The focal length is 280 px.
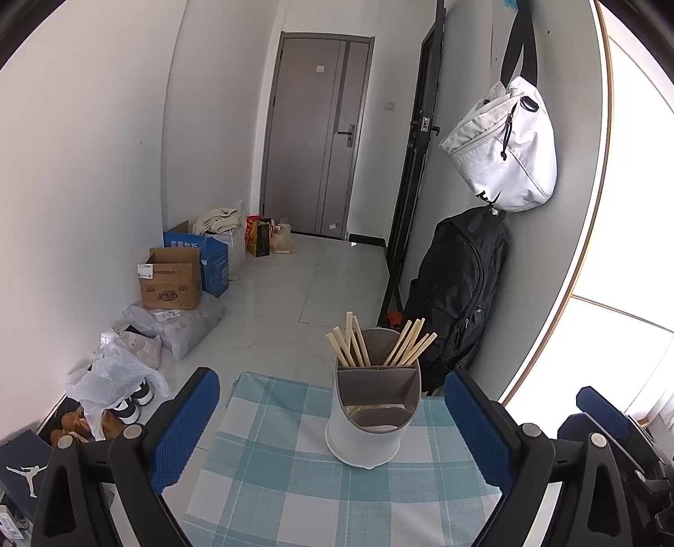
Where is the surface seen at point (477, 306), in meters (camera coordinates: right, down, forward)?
(0.302, 0.067, 0.545)

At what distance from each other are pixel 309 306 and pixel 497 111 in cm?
131.2

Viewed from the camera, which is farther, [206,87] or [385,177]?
[385,177]

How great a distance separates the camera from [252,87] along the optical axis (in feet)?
6.075

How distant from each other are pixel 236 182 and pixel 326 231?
97.9 cm

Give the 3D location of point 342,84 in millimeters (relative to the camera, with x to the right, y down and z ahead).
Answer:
(58, -1687, 2073)

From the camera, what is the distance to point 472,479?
303 millimetres

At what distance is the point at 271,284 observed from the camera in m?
1.655

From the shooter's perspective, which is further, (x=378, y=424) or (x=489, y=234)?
(x=489, y=234)

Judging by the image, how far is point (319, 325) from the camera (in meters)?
1.359

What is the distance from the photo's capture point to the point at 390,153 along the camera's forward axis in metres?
2.294

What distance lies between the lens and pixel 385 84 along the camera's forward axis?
203.3 cm

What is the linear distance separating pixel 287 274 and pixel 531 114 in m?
1.648

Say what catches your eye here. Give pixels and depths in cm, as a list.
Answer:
- white utensil holder [370,422]: 30.3 cm
- teal-and-white checked cloth [312,508]: 25.8 cm

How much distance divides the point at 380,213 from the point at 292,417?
91.80 inches

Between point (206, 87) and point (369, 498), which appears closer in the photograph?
point (369, 498)

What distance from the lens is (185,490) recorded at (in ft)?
1.672

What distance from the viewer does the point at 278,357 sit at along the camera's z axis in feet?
3.625
